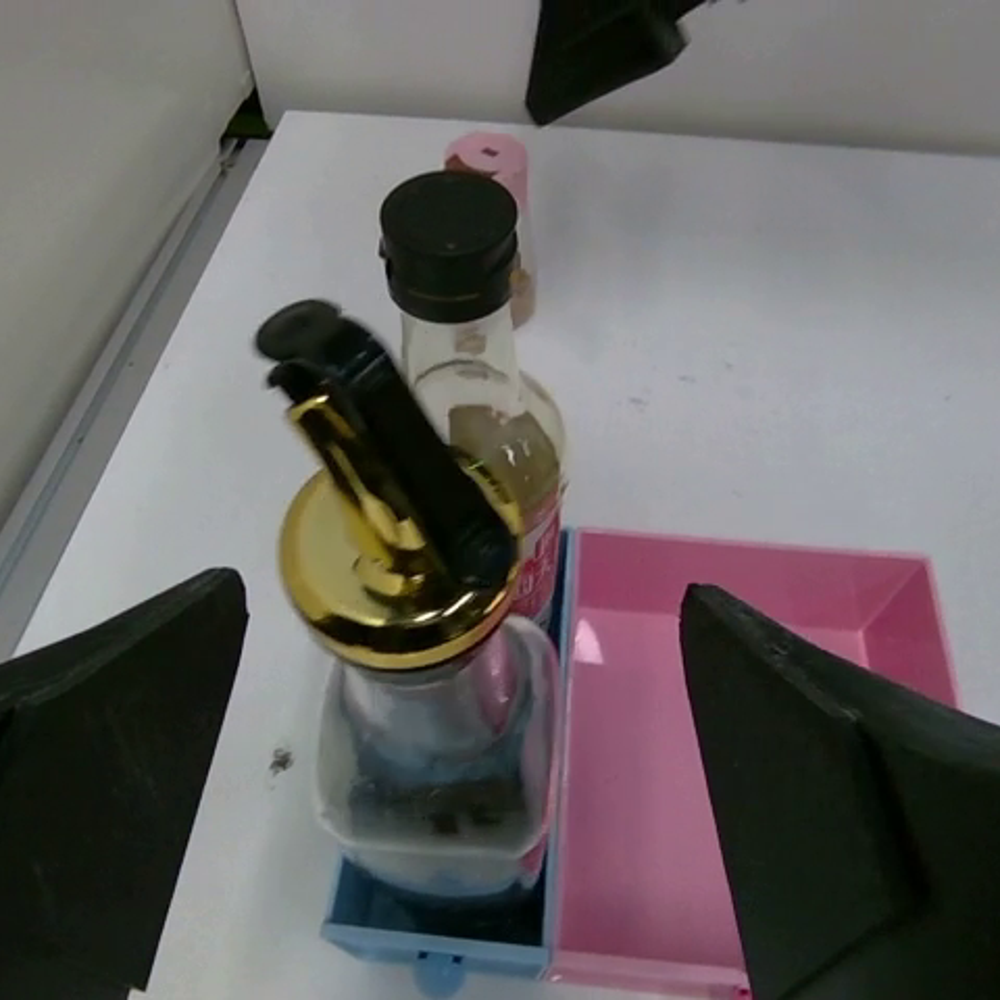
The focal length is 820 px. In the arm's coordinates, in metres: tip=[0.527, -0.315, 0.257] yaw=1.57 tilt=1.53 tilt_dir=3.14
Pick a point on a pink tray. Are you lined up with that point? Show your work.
Pink tray: pixel (646, 921)
Going straight down, the gripper lands at: (502, 888)
Offset right in the picture: about 0.058 m
Offset up in the picture: about -0.013 m
Picture right, in the arm's axes = (cos(yaw), sin(yaw)) = (cos(1.57), sin(1.57)) = (0.001, 1.000)
Picture up, in the arm's axes = (-sin(yaw), cos(yaw)) = (-1.000, 0.001)
Move = offset right * picture right + offset up * picture up = 0.058 * (0.001, 1.000) + (-0.013) * (-1.000, 0.001) = (0.013, 0.058) m
New position = tip + move = (0.527, -0.315) + (0.013, 0.058) = (0.540, -0.257) m
Length of the move = sqrt(0.013^2 + 0.058^2) = 0.059 m
Lined up (within 0.02 m)? 0.059 >= 0.02, so no
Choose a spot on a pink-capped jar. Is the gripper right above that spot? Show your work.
Pink-capped jar: pixel (494, 155)
Going straight down, the gripper lands at: (502, 888)
Offset right in the picture: about 0.001 m
Offset up in the picture: about 0.347 m
Picture right, in the arm's axes = (cos(yaw), sin(yaw)) = (cos(1.57), sin(1.57)) = (0.001, 1.000)
Picture up, in the arm's axes = (-sin(yaw), cos(yaw)) = (-1.000, 0.001)
Move = offset right * picture right + offset up * picture up = 0.001 * (0.001, 1.000) + 0.347 * (-1.000, 0.001) = (-0.347, 0.001) m
New position = tip + move = (0.527, -0.315) + (-0.347, 0.001) = (0.180, -0.314) m
Length of the move = sqrt((-0.347)^2 + 0.001^2) = 0.347 m
Lined up (within 0.02 m)? 0.347 >= 0.02, so no
